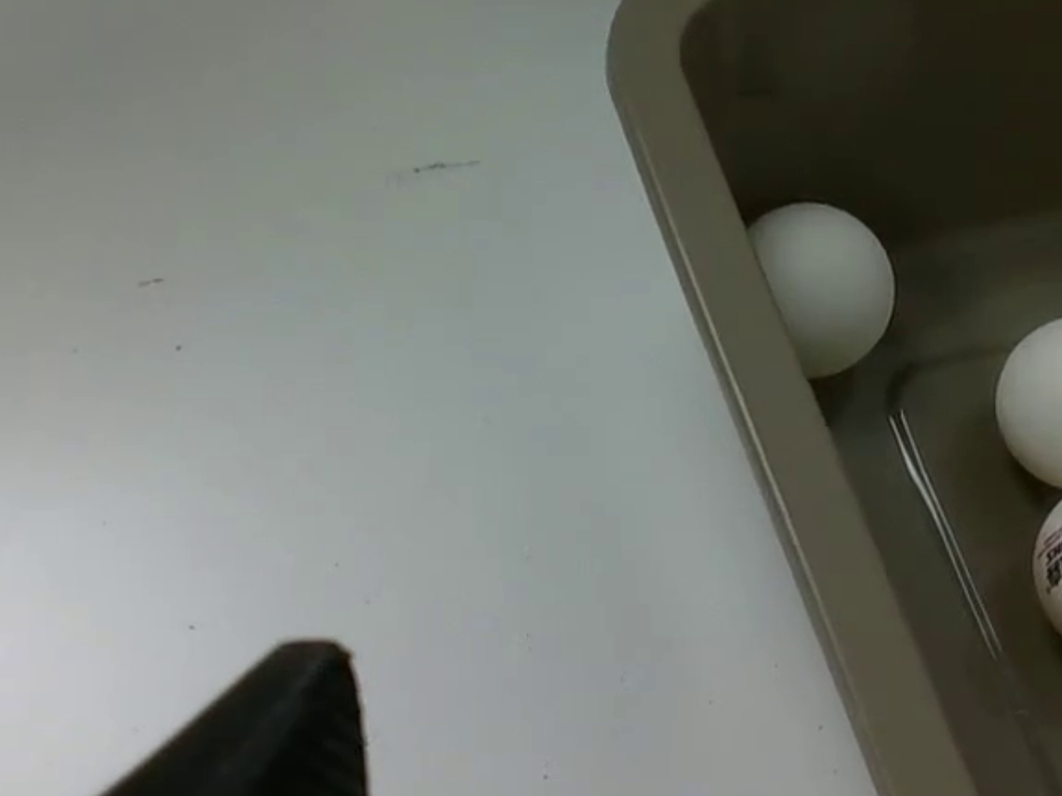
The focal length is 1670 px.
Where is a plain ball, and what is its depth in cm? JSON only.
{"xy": [820, 253], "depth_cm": 37.5}
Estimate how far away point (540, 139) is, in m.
0.418
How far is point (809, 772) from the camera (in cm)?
34.7
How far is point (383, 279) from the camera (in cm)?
39.0
